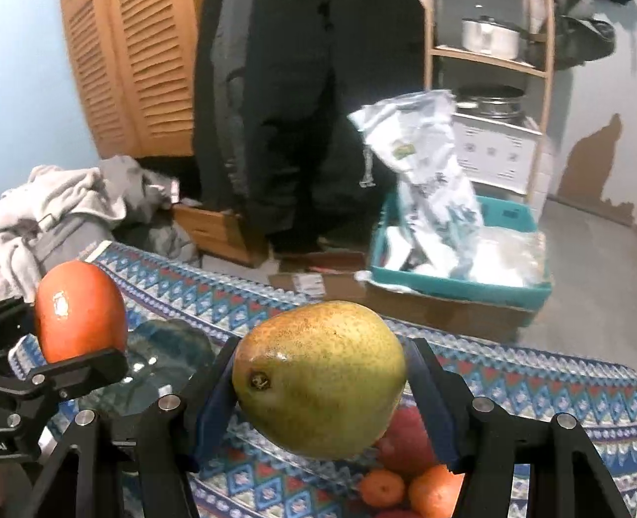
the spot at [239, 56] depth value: 49.3 cm.
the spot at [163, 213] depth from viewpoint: 101.3 cm.
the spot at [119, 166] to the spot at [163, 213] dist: 25.6 cm.
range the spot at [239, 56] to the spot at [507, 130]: 58.5 cm.
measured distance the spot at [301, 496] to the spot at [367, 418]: 26.9 cm.
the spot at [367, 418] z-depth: 8.6 cm.
